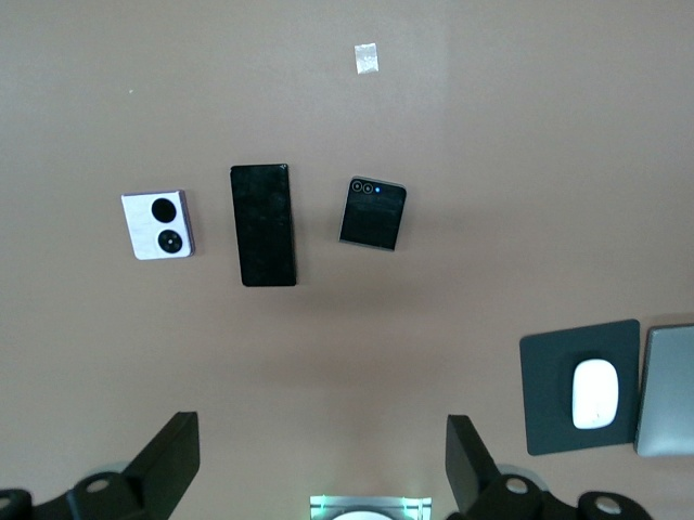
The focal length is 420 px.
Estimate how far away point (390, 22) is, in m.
0.46
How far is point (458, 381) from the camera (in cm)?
60.1
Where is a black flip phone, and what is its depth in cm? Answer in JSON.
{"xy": [258, 186], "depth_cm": 51.5}
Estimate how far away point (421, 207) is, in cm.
52.7
